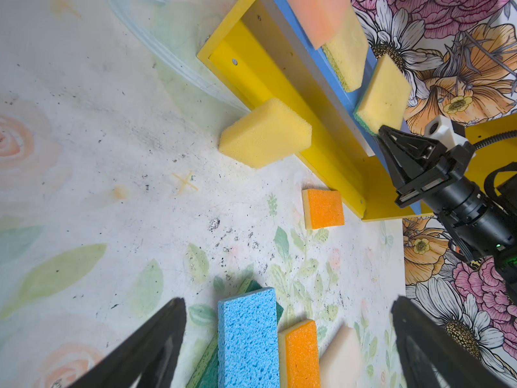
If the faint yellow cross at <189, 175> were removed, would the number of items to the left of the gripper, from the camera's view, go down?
yes

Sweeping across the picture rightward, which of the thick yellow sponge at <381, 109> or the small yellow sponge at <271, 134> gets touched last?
the thick yellow sponge

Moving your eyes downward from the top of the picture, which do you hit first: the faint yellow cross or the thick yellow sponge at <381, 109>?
the thick yellow sponge

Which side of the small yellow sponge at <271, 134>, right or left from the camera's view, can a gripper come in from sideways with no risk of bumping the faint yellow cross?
right

